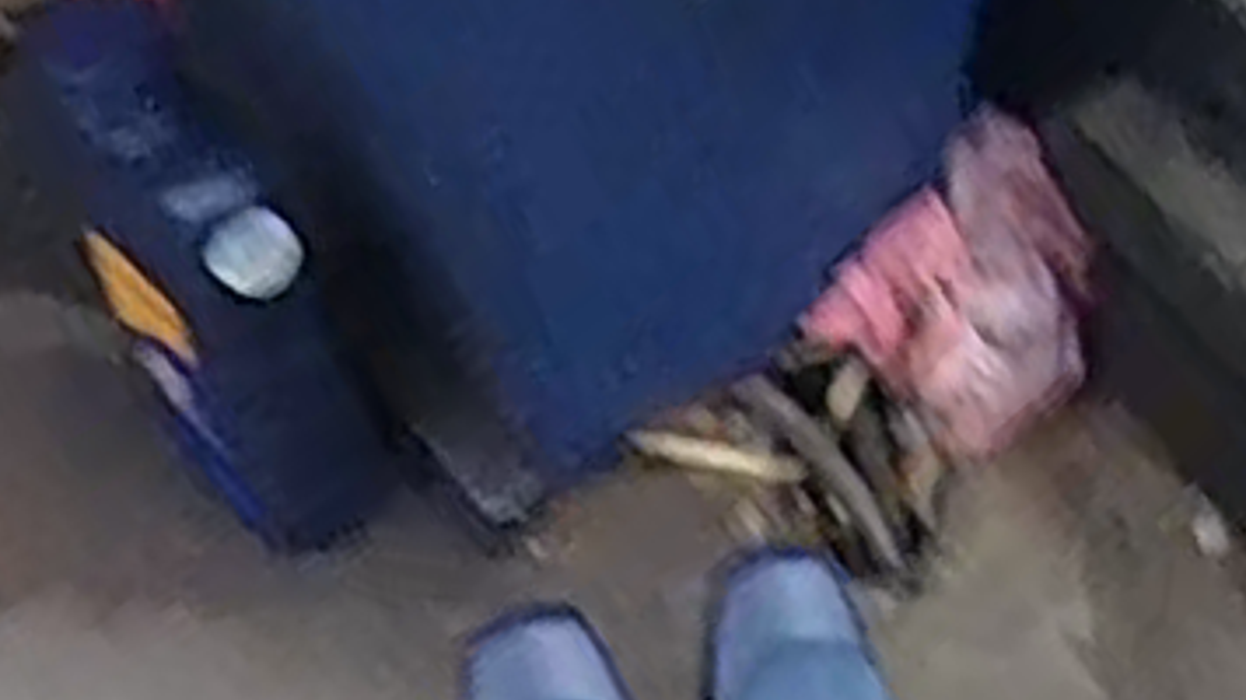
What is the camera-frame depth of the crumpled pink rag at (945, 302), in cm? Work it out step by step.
Edge pixels: (1012, 114), (809, 344)
Actual size parallel to the image plane ≈ 13.8 cm
Size in pixels = √((1012 - 809)² + (344 - 114)²) = 307 px
Focal length ≈ 2000 px
Depth = focal length · actual size / size in pixels = 2000 · 13.8 / 307 = 89.9 cm
